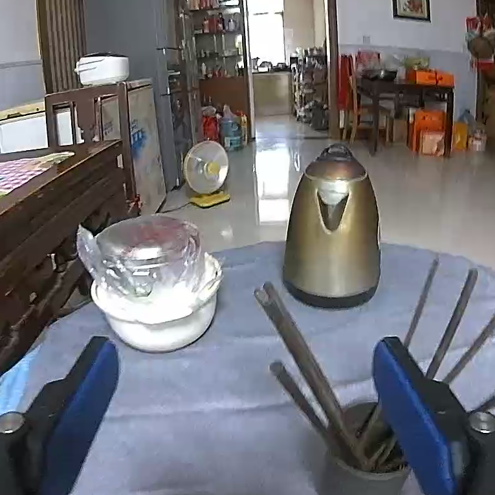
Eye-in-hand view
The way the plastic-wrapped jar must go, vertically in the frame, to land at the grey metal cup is down.
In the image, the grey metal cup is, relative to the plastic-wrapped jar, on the right.
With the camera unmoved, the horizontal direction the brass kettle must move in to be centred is left.
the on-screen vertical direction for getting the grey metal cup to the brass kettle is up
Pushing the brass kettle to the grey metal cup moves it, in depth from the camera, closer
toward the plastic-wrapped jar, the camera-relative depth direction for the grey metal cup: farther
